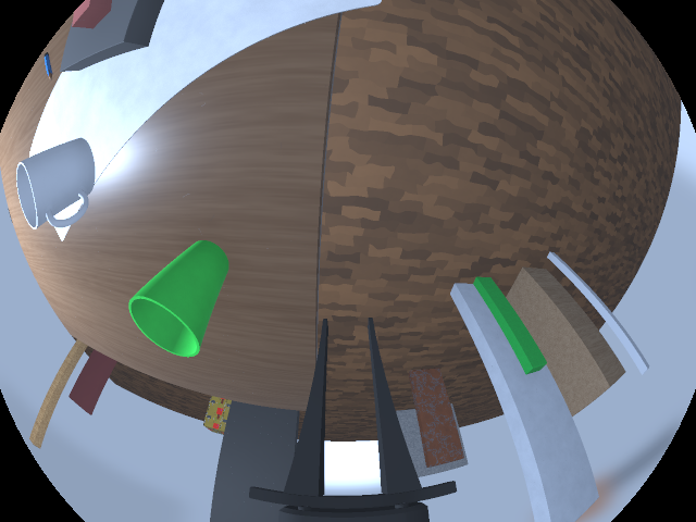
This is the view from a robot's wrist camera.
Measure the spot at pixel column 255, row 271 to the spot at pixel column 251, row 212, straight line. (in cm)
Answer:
7.5 centimetres or so.
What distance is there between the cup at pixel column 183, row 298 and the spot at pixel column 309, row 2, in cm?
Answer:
They're about 27.9 centimetres apart.
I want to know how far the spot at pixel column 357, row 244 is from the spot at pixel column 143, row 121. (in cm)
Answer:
That's roughly 92.6 centimetres.
